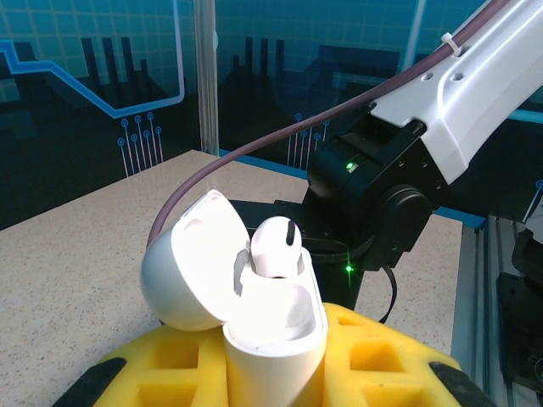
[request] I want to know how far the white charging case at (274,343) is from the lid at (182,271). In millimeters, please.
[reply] about 22 millimeters
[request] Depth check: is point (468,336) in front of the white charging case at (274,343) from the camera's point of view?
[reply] nope
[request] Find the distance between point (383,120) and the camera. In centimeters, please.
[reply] about 20.7 centimeters
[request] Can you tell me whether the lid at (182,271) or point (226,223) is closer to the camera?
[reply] the lid at (182,271)
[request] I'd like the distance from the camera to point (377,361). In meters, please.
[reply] about 0.068 meters
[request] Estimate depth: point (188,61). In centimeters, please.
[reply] about 83.7 centimeters
